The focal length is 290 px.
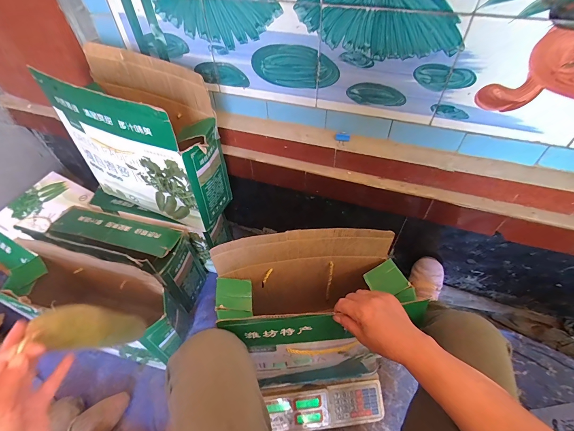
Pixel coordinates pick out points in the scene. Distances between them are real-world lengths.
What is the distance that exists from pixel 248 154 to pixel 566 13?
604 millimetres

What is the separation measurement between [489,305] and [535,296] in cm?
11.5

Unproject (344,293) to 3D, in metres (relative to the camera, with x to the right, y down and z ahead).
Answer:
(0.139, 0.188, 0.699)

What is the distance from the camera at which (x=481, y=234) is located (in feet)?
2.25

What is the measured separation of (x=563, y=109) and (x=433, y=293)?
0.52 metres

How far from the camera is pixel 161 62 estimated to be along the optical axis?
0.59 m

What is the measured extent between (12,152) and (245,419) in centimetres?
115.7

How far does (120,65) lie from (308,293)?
0.68m

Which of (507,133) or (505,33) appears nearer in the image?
(505,33)

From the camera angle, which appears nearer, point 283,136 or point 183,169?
point 183,169

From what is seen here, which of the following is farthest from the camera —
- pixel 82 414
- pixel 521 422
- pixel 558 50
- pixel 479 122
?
pixel 82 414

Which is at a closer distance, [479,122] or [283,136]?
[479,122]

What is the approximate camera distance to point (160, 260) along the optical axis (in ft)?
2.38

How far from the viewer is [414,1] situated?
1.483ft

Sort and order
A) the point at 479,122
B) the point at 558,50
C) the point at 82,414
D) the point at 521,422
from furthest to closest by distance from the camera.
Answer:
the point at 82,414
the point at 479,122
the point at 558,50
the point at 521,422

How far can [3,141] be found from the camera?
0.93m

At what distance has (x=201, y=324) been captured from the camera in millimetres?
886

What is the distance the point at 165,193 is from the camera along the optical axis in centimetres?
66.9

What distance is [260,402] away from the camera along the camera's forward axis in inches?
15.73

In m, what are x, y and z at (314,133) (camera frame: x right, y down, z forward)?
(0.064, -0.192, 0.679)

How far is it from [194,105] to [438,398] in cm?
66.1

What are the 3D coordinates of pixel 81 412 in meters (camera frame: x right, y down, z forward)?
(-0.492, 0.470, 0.689)

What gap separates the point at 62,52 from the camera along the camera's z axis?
69.2 centimetres
